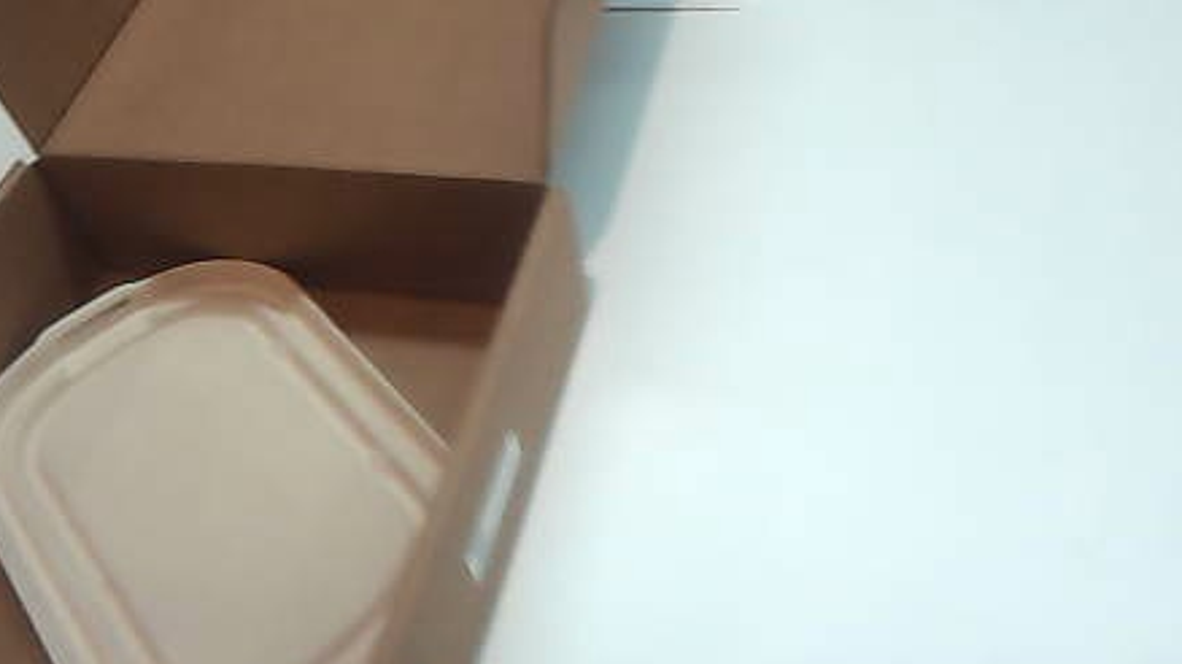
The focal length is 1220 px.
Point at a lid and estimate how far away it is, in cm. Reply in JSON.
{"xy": [198, 503], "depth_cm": 38.7}
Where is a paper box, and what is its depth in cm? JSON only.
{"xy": [522, 422], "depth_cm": 35.9}
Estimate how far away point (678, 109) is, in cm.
48.1
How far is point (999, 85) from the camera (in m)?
0.46
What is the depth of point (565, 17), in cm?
36.4
